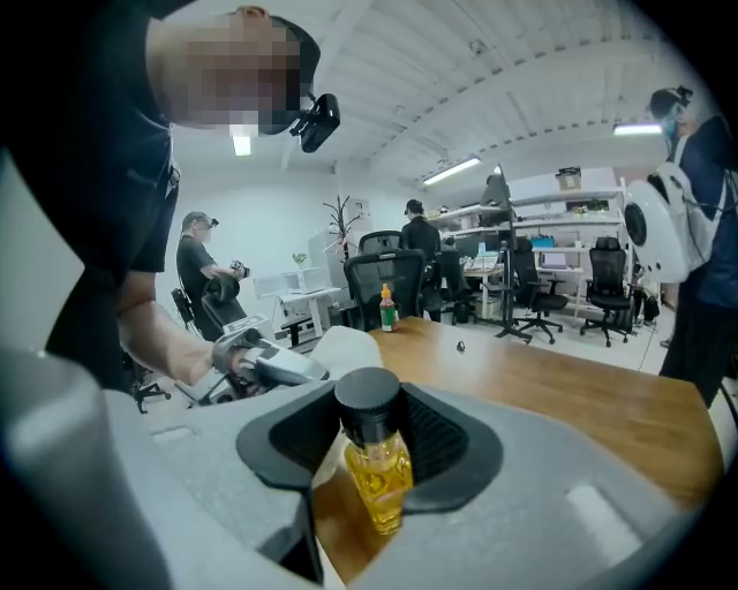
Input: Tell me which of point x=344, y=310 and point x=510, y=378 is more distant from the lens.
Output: point x=344, y=310
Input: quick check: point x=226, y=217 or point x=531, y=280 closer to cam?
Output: point x=531, y=280
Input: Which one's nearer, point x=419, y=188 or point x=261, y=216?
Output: point x=261, y=216
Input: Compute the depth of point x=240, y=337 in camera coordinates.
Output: approx. 0.6 ft
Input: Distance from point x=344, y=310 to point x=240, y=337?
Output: approx. 6.1 ft
